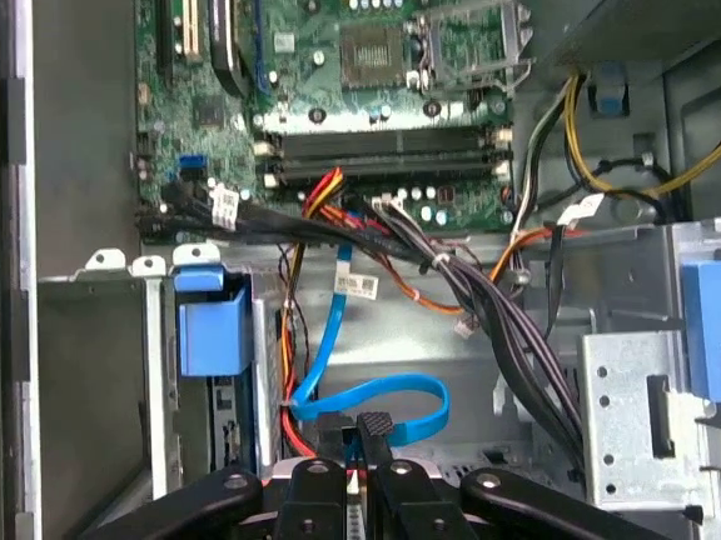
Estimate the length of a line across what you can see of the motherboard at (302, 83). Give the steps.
Real span ≈ 24.4 cm
Endpoints: (138, 80), (513, 87)
Span in the image = √((513 − 138)² + (87 − 80)²) = 375 px
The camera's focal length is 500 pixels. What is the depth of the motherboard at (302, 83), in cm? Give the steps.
Distance from the camera = focal length × real span / span in the image = 500 × 24.4 / 375 = 32.5 cm
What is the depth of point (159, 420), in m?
0.182
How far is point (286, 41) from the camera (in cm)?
32.9
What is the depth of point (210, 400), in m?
0.184
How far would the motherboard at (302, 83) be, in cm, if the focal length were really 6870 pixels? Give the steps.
Distance from the camera = focal length × real span / span in the image = 6870 × 24.4 / 375 = 447.0 cm
